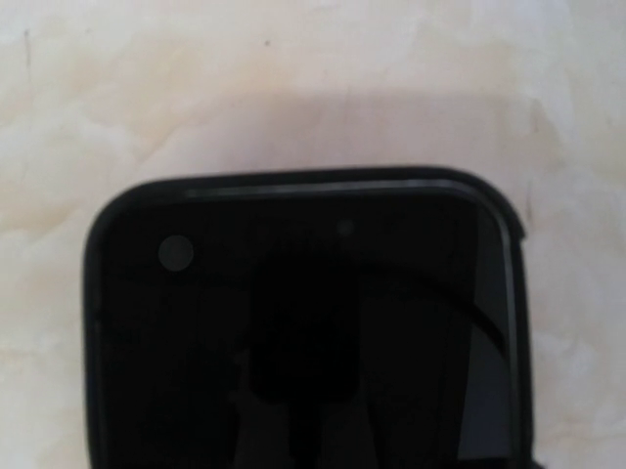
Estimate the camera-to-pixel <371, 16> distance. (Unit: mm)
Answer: 127 mm
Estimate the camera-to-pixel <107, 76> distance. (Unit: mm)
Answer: 120 mm
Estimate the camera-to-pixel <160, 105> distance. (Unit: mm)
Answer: 120 mm
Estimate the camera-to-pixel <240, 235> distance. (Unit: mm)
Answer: 85 mm
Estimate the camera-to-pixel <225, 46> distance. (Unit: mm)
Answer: 123 mm
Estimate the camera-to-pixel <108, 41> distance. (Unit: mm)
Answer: 122 mm
